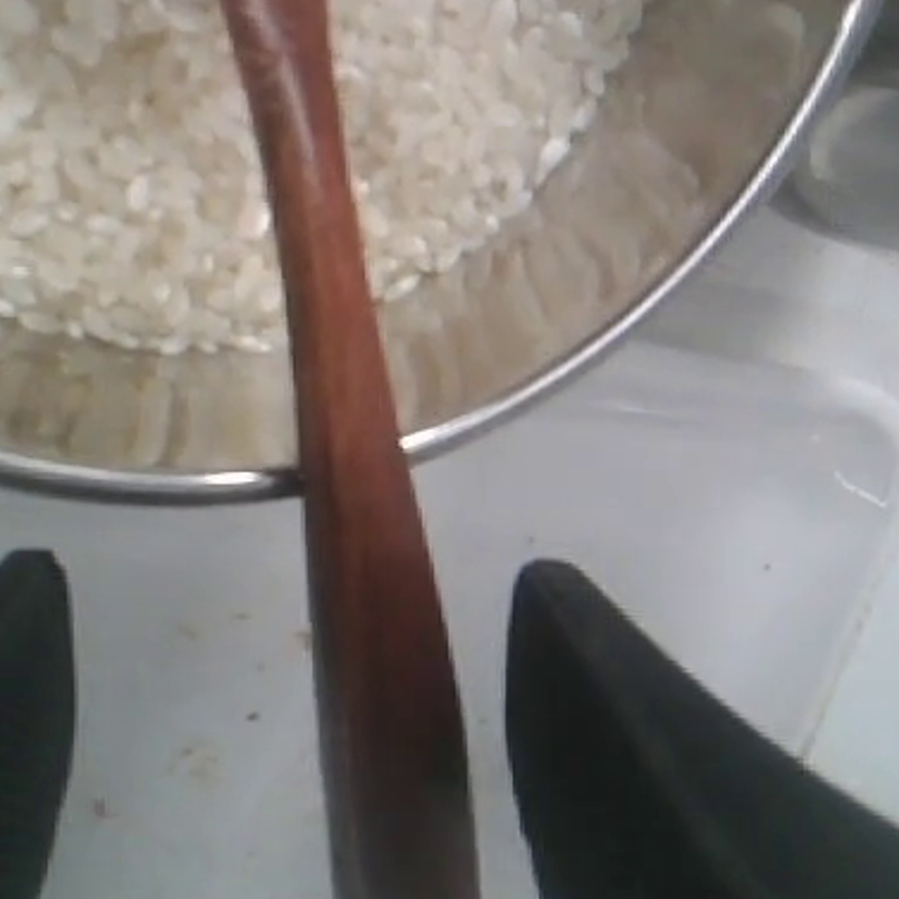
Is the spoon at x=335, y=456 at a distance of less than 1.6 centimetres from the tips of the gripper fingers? No
